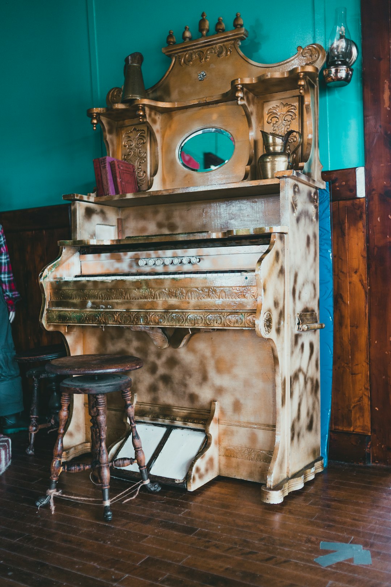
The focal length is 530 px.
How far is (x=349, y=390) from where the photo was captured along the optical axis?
3104 mm

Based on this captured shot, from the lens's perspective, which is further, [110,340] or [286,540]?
[110,340]

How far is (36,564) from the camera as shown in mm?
2033

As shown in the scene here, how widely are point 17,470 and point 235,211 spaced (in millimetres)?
1965

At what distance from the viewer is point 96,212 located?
339 cm

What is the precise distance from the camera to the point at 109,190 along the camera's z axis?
327cm

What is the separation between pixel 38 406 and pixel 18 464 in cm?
41

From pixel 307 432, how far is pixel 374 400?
0.48 m

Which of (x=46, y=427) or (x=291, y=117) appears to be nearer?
(x=291, y=117)

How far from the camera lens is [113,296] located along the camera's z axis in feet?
9.12

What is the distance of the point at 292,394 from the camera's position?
269cm

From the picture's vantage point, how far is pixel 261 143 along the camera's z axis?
3084 millimetres

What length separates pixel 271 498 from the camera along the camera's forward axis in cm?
253

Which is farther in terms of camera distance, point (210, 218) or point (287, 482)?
point (210, 218)

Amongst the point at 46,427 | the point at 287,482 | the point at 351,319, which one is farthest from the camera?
the point at 46,427

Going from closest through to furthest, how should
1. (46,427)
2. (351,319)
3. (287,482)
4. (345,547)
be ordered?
1. (345,547)
2. (287,482)
3. (351,319)
4. (46,427)

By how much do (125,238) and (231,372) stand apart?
100cm

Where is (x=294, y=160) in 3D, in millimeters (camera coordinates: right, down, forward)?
(555, -741, 2982)

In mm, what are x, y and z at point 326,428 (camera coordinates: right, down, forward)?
(743, 766, 3043)

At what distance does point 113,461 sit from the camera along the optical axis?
8.77 feet

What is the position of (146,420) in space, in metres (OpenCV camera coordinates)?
(-0.29, 0.75, 3.14)

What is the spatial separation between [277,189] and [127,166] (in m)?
1.00

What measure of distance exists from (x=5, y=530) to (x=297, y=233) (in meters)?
1.94
